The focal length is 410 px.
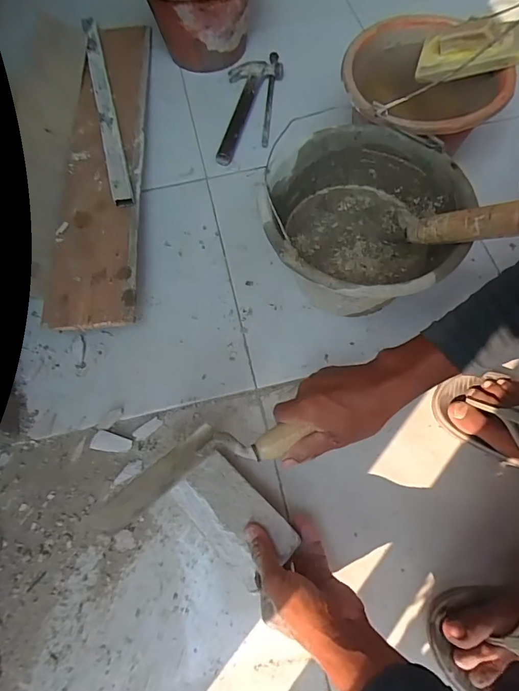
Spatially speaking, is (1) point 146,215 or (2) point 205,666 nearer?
(2) point 205,666

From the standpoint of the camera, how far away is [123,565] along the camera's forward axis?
1.594ft

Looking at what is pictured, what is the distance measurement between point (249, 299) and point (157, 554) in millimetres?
361

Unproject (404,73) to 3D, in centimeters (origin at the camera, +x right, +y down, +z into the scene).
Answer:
(24.0, -44.8, 67.7)

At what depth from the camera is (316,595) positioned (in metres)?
0.369

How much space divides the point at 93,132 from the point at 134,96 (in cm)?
13.0

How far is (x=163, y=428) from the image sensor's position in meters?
0.551

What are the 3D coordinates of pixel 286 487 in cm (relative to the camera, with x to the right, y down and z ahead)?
(3.4, 17.9, 51.7)

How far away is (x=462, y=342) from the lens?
375mm

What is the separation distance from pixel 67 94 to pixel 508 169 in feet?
2.840

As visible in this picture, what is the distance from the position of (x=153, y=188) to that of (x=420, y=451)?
59.9 centimetres

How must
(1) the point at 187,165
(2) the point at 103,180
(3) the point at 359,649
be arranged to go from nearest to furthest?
(3) the point at 359,649
(2) the point at 103,180
(1) the point at 187,165

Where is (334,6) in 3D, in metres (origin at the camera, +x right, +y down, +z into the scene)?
(0.181, -0.823, 0.996)

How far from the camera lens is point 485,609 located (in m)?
0.448

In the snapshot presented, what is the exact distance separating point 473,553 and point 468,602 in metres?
0.053

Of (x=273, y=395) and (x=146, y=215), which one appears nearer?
(x=273, y=395)

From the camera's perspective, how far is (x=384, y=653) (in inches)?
13.29

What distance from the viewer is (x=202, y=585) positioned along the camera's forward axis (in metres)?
0.476

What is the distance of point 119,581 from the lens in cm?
48.0

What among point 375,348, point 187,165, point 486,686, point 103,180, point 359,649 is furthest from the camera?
point 187,165

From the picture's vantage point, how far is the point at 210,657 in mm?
448

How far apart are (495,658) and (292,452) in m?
0.290

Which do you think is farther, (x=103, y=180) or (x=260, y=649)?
(x=103, y=180)
